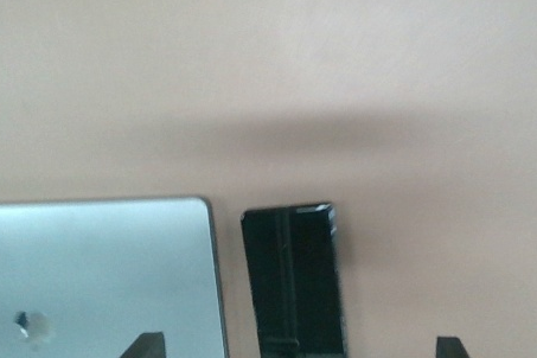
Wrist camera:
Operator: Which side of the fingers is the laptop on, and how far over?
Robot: Roughly 20.8cm left.
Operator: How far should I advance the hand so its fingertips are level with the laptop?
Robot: Roughly 19.9cm.
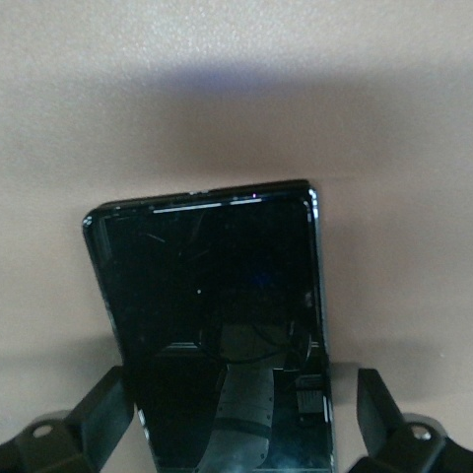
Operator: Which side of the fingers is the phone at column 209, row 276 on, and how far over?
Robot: Roughly 1.0cm left.
